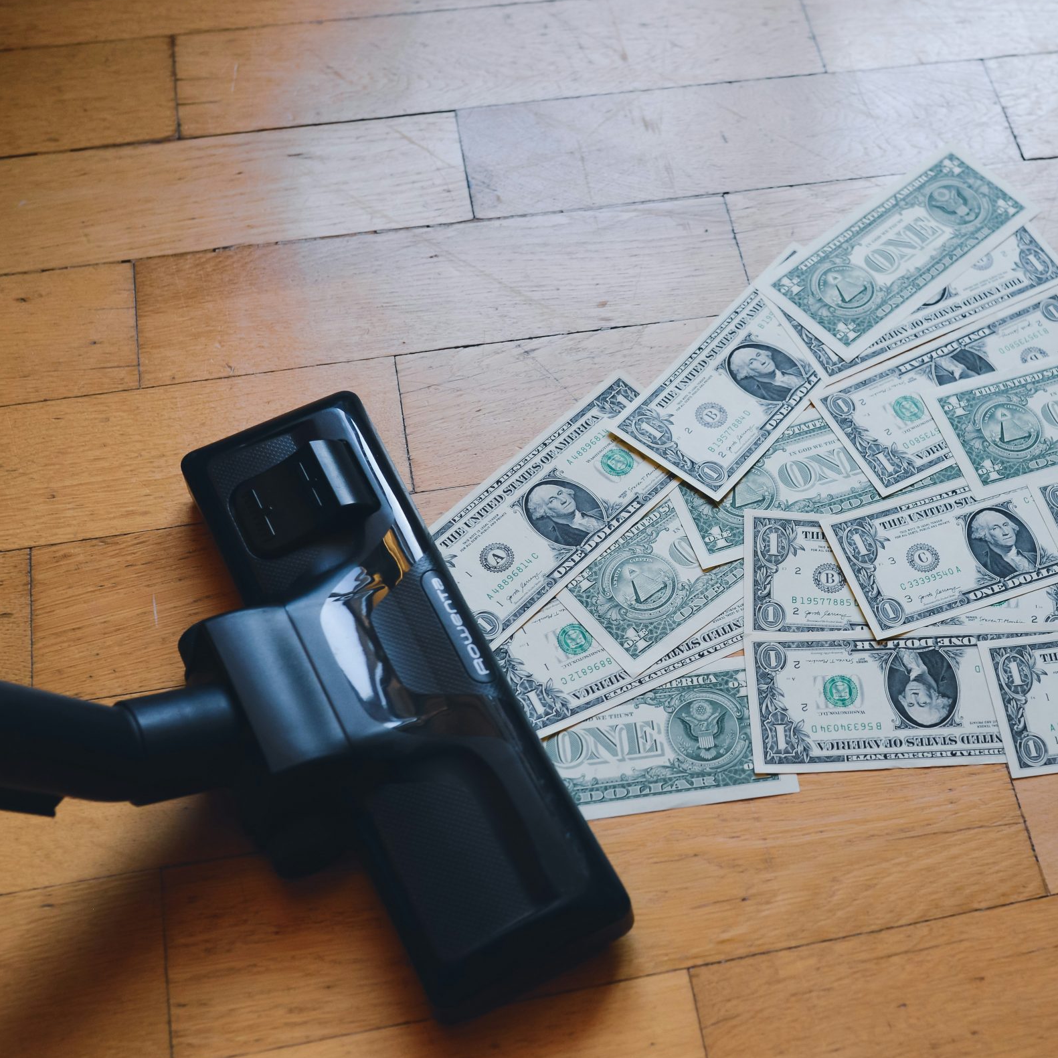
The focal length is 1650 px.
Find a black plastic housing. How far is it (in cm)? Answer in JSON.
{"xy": [386, 712], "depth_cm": 69.6}
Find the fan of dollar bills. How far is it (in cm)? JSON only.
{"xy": [902, 529], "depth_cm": 82.8}
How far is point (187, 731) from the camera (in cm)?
67.4
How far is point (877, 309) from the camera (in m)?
0.887
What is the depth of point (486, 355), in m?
0.852
